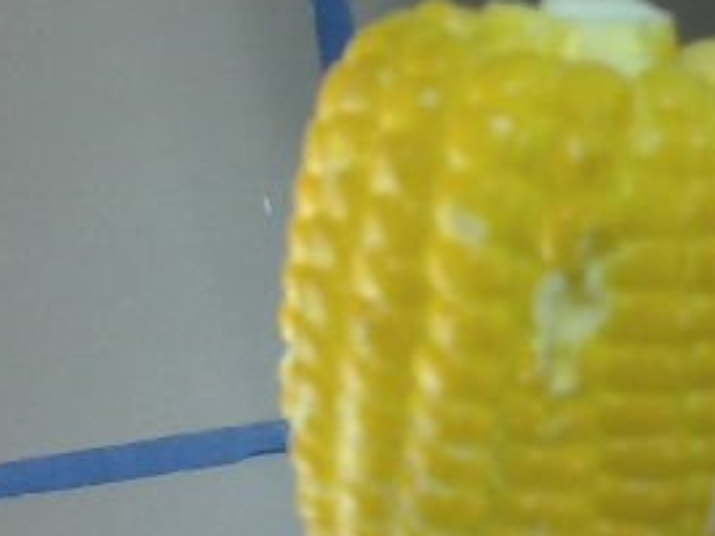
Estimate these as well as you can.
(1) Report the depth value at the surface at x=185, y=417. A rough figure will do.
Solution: That's 35 centimetres.
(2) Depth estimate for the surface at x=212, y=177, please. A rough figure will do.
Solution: 33 centimetres or so.
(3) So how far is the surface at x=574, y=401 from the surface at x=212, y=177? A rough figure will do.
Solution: It's about 23 centimetres.
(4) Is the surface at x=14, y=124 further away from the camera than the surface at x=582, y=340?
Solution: Yes
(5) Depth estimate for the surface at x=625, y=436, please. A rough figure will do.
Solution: About 11 centimetres.
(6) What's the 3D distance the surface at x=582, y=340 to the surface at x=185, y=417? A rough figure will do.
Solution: Just about 25 centimetres.
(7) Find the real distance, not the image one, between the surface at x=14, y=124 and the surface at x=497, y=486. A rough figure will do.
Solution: About 25 centimetres.
